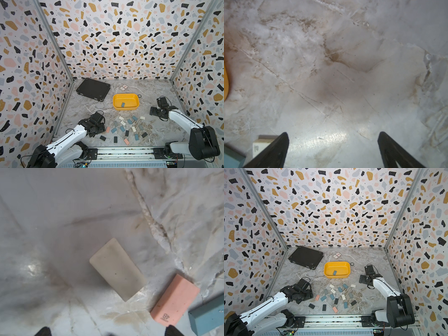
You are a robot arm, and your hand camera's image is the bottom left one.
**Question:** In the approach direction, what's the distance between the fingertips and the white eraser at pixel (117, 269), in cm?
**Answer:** 2.7cm

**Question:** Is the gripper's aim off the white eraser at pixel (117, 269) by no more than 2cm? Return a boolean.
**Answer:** False

